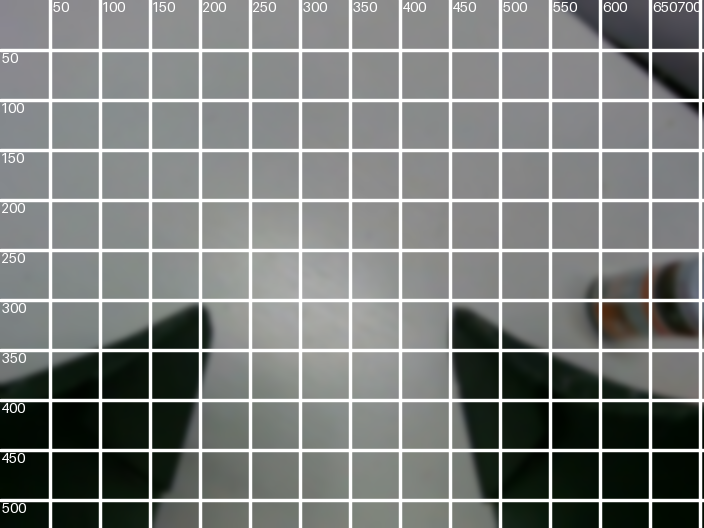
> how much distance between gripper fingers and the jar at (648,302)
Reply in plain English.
31 cm, roughly.
